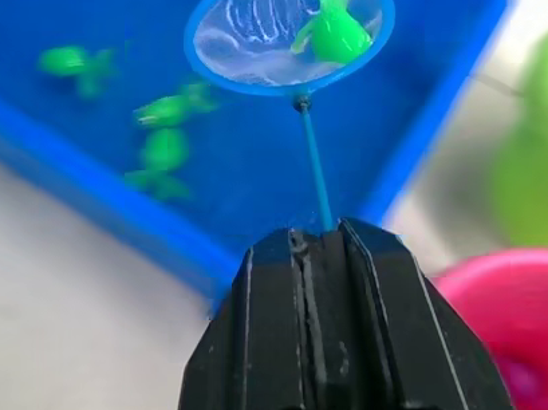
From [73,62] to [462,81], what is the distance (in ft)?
0.661

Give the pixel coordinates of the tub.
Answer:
(28,118)

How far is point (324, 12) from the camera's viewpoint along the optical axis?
19.8 cm

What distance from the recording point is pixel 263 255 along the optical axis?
0.245 feet

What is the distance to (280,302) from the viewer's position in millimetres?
66

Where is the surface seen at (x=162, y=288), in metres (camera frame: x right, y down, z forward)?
(-0.053, 0.040, 0.254)

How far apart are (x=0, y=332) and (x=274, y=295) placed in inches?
8.87

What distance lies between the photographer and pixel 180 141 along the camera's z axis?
268 mm

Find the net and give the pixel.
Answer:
[288, 24]

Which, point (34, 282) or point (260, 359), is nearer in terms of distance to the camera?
point (260, 359)

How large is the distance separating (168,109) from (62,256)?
0.090m

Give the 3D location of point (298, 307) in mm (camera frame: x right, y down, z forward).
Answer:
(3, 13, 65)

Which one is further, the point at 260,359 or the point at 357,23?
the point at 357,23

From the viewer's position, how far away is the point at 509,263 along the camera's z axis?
172mm

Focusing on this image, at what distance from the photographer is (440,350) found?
0.060 metres

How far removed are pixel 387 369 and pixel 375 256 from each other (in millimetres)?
18

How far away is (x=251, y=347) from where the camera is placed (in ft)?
0.198

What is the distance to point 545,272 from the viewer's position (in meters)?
0.175
